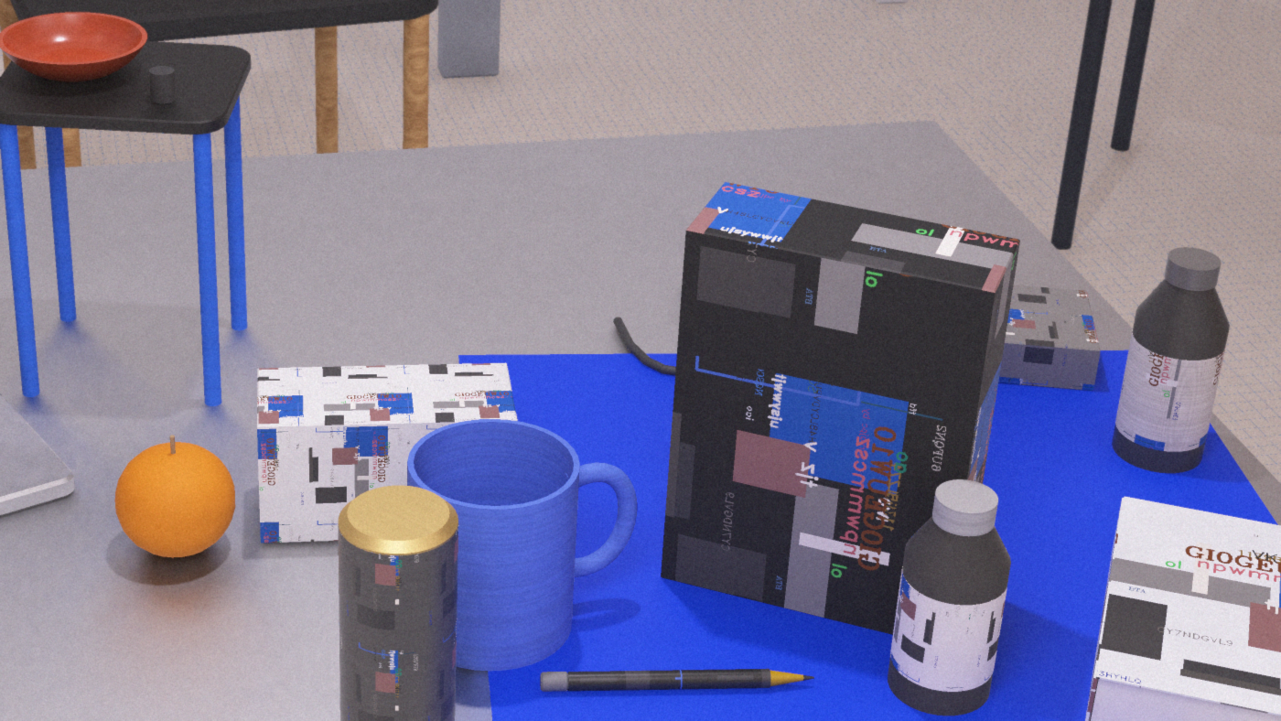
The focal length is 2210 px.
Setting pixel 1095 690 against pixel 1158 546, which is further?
pixel 1158 546

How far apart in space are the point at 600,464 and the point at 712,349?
0.267 ft

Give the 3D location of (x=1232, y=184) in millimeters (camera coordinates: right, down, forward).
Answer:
(856, -255, 3193)

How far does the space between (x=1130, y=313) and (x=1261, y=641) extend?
175.5 centimetres

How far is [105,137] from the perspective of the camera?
311.3 centimetres

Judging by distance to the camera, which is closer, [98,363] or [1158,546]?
[1158,546]

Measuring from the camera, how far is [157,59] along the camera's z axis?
4.232 ft

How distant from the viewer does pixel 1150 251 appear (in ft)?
9.773

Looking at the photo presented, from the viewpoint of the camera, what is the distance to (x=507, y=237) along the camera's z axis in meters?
1.531

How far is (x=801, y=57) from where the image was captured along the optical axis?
3.544 m

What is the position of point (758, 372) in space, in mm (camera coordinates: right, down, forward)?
(59, 6, 1099)

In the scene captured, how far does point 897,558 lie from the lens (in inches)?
44.10

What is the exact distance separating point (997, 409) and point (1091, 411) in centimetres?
5.8

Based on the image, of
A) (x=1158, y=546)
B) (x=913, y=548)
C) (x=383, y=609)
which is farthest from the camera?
(x=1158, y=546)

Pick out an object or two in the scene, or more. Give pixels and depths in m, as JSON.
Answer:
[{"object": "box", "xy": [355, 434], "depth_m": 1.159}]

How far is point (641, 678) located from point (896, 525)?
0.492ft

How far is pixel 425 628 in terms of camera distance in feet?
3.206

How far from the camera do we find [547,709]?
1073 millimetres
